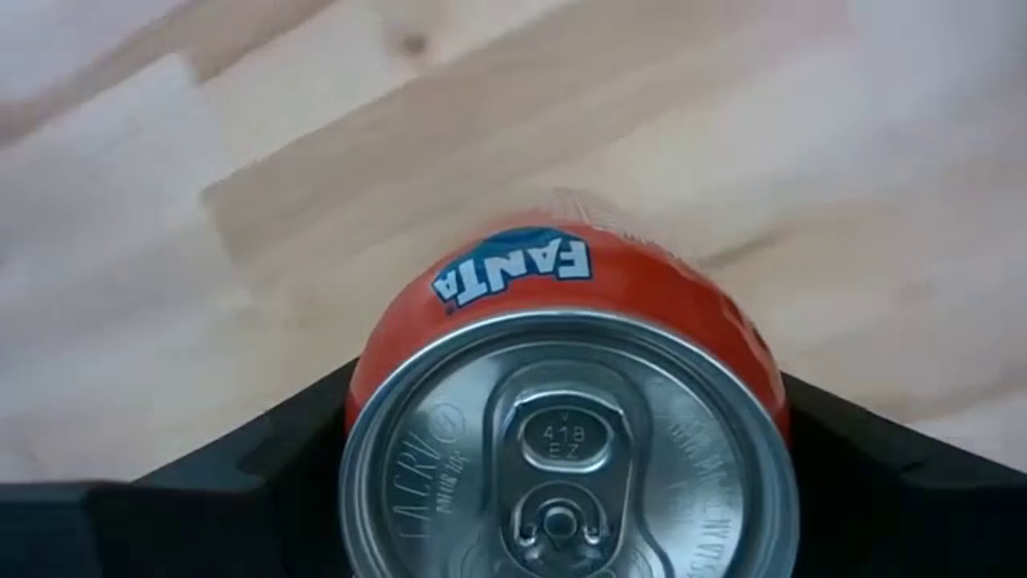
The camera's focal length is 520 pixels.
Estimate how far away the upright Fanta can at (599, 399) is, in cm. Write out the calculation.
Actual span ~ 5.9 cm
Edge pixels: (347, 399), (785, 399)
Span in the image = 785 - 347 = 438 px
Depth = focal length * actual span / span in the image = 520 * 5.9 / 438 = 7.0 cm
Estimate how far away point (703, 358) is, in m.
0.07
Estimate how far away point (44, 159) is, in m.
0.19
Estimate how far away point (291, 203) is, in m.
0.18
